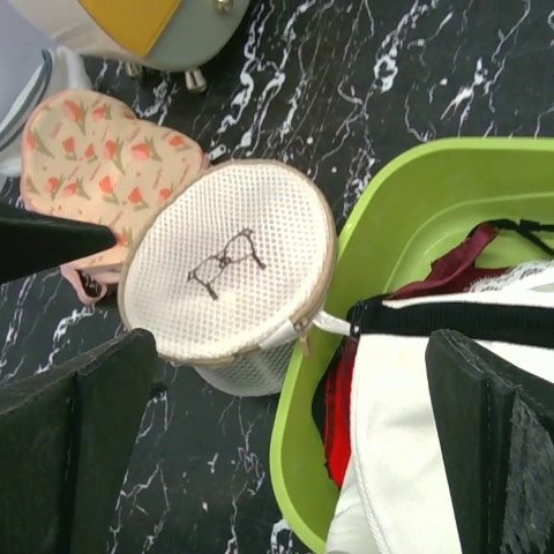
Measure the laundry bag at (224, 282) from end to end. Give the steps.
Actual size ~ 15.7 cm
Edge pixels: (180, 364), (288, 166)
Size in pixels = sqrt((288 - 180)**2 + (364 - 166)**2) = 226 px
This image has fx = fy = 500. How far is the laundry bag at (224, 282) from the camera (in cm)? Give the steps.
Distance from the camera = focal length * actual size / size in pixels = 500 * 15.7 / 226 = 34.7 cm
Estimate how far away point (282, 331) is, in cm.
30.6
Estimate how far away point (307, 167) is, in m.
0.48
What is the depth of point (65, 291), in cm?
58.1
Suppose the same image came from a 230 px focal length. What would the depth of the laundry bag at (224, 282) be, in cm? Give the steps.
Distance from the camera = focal length * actual size / size in pixels = 230 * 15.7 / 226 = 16.0 cm
